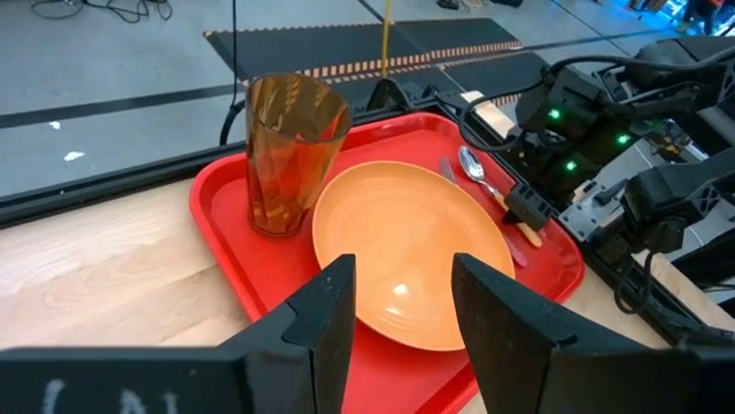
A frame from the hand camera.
Which do the jaws come closer to, the amber cup at [300, 121] or the plate at [396, 216]? Reply in plain English. Answer: In the comparison of the amber cup at [300, 121] and the plate at [396, 216], the gripper's nearest is the amber cup.
Which side of the fingers is the tray at [404, 380] on, and how far over? Reply in plain English. Answer: The sideways correction needed to align the end effector with the tray at [404, 380] is 2.2 centimetres to the right.
Along the approach vector, what's the offset from the TCP to the tray at [404, 380]? Reply in plain English. Answer: Moving straight along its axis, the tool tip reaches the level of the tray at [404, 380] after 18.1 centimetres.
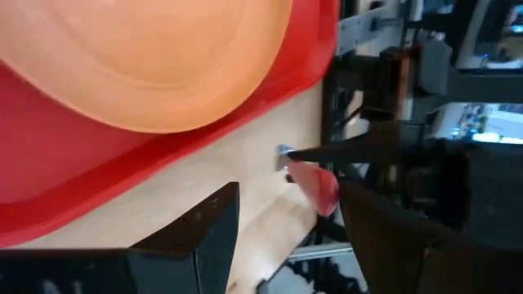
Which side of the fingers is the tray at [75, 160] on, and how far over? Reply in plain English. Answer: The sideways correction needed to align the end effector with the tray at [75, 160] is 14.5 centimetres to the left.
Along the approach vector, what's the offset from the TCP to the tray at [75, 160]? Reply in plain English. Answer: Moving straight along its axis, the tool tip reaches the level of the tray at [75, 160] after 7.6 centimetres.
